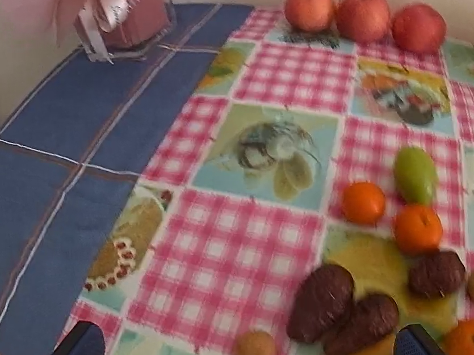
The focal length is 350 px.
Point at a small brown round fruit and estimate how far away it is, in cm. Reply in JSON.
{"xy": [254, 348], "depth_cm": 20.6}
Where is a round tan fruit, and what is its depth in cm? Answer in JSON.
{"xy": [307, 8], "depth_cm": 40.0}
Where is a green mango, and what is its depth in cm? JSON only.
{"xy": [415, 169], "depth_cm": 25.3}
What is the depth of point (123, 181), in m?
0.316
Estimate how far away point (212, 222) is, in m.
0.282
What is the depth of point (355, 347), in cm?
20.0
